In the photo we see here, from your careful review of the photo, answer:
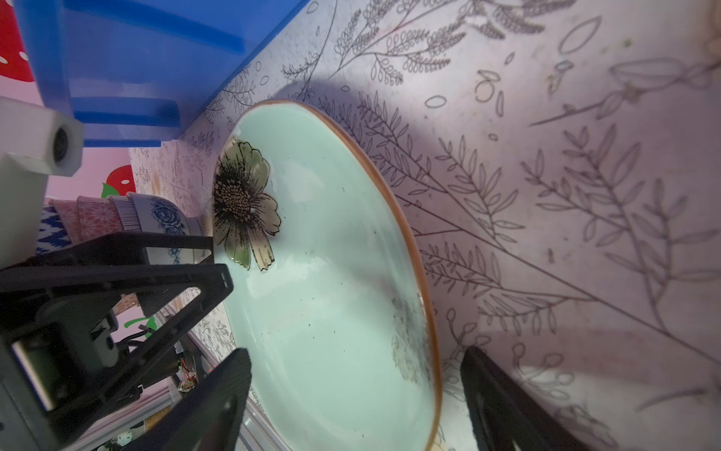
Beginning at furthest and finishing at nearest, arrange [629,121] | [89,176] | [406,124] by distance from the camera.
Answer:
[89,176] → [406,124] → [629,121]

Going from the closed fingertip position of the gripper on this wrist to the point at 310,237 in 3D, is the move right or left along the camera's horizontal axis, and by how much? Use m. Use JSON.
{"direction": "left", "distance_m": 0.025}

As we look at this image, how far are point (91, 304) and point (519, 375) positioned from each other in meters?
0.177

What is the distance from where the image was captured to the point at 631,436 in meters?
0.070

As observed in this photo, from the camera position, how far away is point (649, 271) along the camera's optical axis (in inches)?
2.48

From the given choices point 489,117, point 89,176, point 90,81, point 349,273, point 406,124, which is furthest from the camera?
point 89,176

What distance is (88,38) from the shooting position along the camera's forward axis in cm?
11.7

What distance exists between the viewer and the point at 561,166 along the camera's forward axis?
7.1 cm

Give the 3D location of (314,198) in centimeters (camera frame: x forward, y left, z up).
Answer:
(13.2, 2.2, 1.0)

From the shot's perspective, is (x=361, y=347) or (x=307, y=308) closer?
(x=361, y=347)

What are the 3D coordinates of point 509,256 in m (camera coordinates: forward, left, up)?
(0.084, -0.051, -0.011)

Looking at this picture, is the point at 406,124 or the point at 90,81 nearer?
the point at 406,124

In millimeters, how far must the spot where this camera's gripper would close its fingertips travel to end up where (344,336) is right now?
42

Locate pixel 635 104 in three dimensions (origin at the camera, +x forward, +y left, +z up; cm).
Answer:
(6.0, -6.7, 2.6)

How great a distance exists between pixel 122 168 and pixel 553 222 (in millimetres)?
850

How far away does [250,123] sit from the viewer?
0.454 feet

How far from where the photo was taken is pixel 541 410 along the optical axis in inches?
2.55

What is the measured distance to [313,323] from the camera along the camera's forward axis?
0.153m

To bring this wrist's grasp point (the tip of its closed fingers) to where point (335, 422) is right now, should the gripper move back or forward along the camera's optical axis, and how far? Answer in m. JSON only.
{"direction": "forward", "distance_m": 0.051}

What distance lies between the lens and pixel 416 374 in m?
0.096

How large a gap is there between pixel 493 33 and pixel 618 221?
0.200 feet

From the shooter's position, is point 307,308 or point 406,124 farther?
point 307,308

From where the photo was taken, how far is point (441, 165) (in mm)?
94

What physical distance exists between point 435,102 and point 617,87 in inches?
1.87

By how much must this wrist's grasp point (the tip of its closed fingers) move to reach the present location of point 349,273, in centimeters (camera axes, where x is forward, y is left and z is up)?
(3.0, 0.2, 2.6)

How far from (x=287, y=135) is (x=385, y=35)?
0.198ft

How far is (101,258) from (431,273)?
0.714ft
